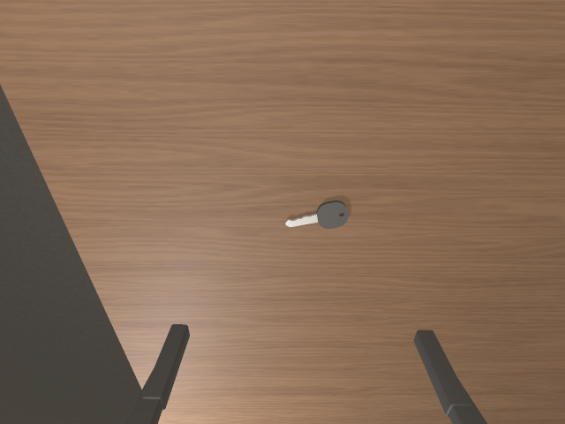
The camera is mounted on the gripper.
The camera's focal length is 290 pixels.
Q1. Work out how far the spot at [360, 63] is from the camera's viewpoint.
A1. 6.9 inches

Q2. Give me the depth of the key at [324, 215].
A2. 9.0 inches

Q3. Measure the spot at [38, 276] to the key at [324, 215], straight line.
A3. 52.4 inches

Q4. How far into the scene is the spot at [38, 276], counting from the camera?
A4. 43.9 inches

